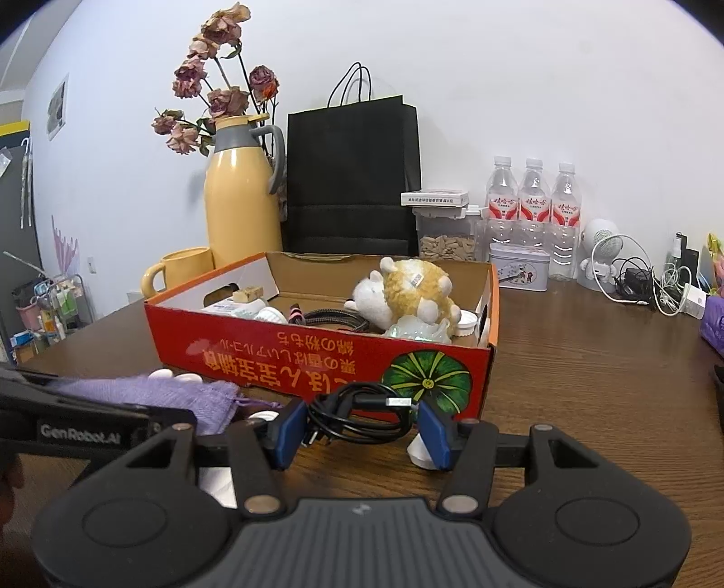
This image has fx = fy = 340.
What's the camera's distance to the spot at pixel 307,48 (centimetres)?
57.4 centimetres

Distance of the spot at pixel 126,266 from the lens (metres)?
1.119 metres

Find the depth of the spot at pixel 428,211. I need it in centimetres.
51.4 centimetres

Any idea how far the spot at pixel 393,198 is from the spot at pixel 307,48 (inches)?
18.2 inches

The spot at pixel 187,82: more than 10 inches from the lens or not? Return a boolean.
True

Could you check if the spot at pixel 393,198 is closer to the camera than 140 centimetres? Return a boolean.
True

